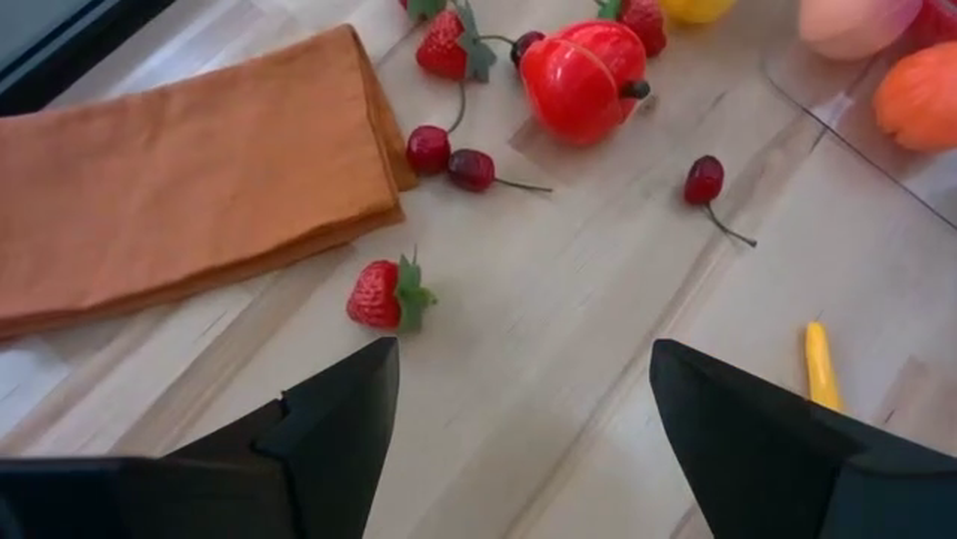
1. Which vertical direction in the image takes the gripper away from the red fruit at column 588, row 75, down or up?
down
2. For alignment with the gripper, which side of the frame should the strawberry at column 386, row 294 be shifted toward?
right
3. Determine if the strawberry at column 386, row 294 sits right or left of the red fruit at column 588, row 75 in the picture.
left
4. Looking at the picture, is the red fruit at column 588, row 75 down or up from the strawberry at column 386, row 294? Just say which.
up
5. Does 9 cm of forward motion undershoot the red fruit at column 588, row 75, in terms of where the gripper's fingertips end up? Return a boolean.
true
